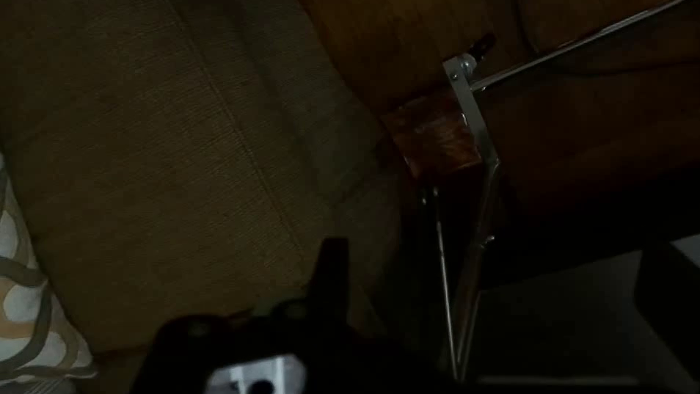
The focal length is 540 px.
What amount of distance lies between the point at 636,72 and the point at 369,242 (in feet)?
1.628

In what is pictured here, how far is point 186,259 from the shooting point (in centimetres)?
62.6

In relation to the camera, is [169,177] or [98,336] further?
[98,336]

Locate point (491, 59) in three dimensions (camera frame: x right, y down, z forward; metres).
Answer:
(0.233, -0.226, 0.872)

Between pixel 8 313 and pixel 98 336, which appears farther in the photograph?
pixel 98 336

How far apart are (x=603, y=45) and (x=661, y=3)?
0.128 metres

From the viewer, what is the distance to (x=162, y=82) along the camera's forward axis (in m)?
0.551

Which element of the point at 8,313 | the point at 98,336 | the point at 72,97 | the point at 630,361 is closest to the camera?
the point at 630,361

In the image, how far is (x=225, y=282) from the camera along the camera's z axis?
0.630 metres

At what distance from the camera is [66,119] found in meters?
0.584

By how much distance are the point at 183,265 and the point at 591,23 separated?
67.9 centimetres

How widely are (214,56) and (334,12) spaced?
397 mm

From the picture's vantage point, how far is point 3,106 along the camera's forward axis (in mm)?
604

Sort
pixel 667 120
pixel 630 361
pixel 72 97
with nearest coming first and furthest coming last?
pixel 630 361, pixel 72 97, pixel 667 120

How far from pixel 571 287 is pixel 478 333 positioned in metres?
0.113

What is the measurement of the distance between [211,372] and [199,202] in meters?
0.511

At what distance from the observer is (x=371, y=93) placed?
0.962 metres

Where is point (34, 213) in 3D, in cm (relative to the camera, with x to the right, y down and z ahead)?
(-36.7, 2.0, 65.9)

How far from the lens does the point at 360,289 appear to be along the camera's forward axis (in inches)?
29.02

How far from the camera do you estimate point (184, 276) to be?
0.639 meters

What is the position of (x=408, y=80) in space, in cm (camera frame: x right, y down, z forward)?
(10.2, -20.3, 93.1)

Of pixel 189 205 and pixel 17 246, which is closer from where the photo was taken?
pixel 189 205

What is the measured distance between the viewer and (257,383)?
0.375 ft
